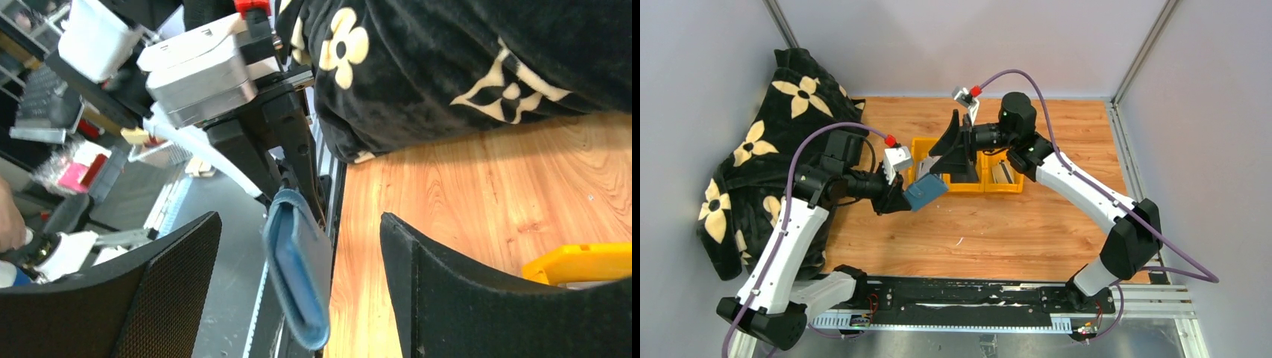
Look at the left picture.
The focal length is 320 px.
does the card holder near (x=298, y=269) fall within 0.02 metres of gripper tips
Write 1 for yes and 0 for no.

0

